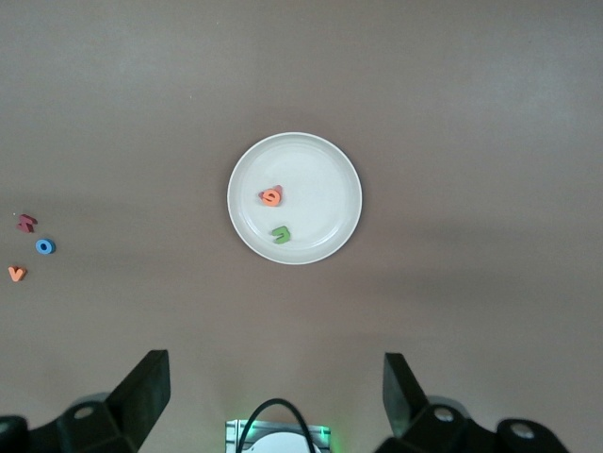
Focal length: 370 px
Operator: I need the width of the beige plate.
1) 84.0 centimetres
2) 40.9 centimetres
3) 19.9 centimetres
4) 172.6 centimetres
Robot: 3
